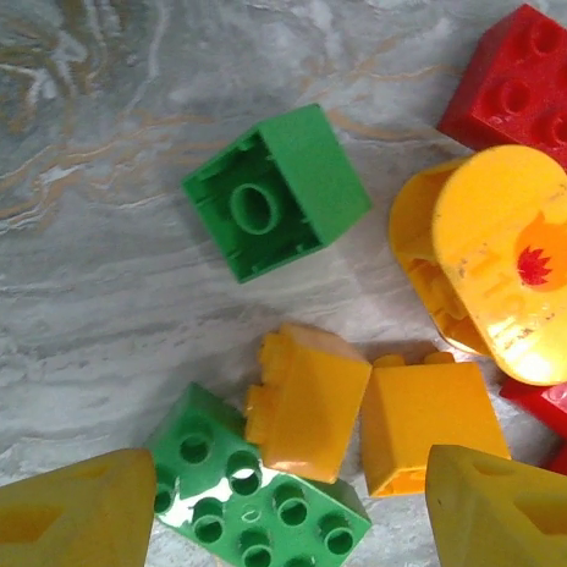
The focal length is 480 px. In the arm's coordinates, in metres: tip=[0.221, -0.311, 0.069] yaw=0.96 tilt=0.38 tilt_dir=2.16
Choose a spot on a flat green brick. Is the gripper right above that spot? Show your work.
Flat green brick: pixel (258, 507)
Going straight down, the gripper lands at: (275, 432)
Offset right in the picture: about -0.004 m
Offset up in the picture: about -0.024 m
Picture right, in the arm's axes = (cos(yaw), sin(yaw)) = (cos(0.96), sin(0.96)) = (0.574, 0.819)
Picture up, in the arm's axes = (-sin(yaw), cos(yaw)) = (-0.819, 0.574)
Move = offset right * picture right + offset up * picture up = -0.004 * (0.574, 0.819) + (-0.024) * (-0.819, 0.574) = (0.017, -0.017) m
Goal = tip + move = (0.221, -0.311) + (0.017, -0.017) = (0.238, -0.328) m
Length of the move = sqrt(0.017^2 + (-0.017)^2) = 0.024 m
Lined up (within 0.02 m)? 0.024 >= 0.02, so no
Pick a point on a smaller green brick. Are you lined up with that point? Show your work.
Smaller green brick: pixel (276, 190)
Going straight down, the gripper lands at: (275, 432)
Offset right in the picture: about 0.001 m
Offset up in the picture: about 0.058 m
Picture right, in the arm's axes = (cos(yaw), sin(yaw)) = (cos(0.96), sin(0.96)) = (0.574, 0.819)
Picture up, in the arm's axes = (-sin(yaw), cos(yaw)) = (-0.819, 0.574)
Move = offset right * picture right + offset up * picture up = 0.001 * (0.574, 0.819) + 0.058 * (-0.819, 0.574) = (-0.047, 0.034) m
Goal = tip + move = (0.221, -0.311) + (-0.047, 0.034) = (0.174, -0.277) m
Length of the move = sqrt((-0.047)^2 + 0.034^2) = 0.058 m
Lined up (within 0.02 m)? 0.058 >= 0.02, so no
